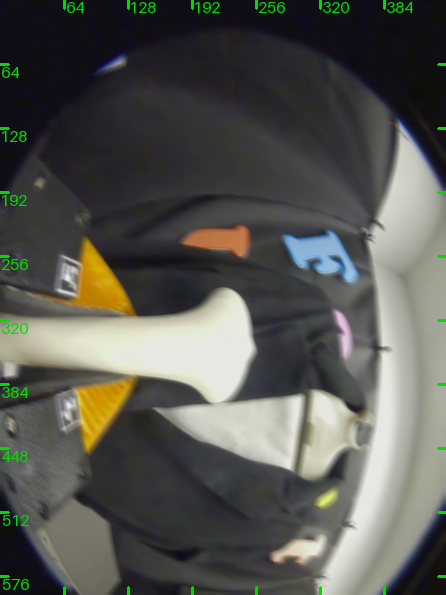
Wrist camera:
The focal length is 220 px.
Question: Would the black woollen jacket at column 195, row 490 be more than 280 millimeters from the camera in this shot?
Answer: No

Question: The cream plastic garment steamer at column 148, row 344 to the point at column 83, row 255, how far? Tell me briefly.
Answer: Straight line: 63 millimeters.

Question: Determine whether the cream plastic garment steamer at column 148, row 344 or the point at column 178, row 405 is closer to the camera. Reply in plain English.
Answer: Looks like the cream plastic garment steamer at column 148, row 344.

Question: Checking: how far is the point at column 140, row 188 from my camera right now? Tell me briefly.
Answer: Depth: 666 millimeters.

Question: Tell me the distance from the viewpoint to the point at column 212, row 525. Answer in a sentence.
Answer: It's roughly 137 millimeters from the lens.

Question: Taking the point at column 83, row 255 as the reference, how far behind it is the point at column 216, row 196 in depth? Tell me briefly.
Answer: Something like 671 millimeters.

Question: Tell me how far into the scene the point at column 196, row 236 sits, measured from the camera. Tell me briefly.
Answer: Close to 746 millimeters.

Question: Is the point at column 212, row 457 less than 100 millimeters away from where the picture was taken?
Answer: No

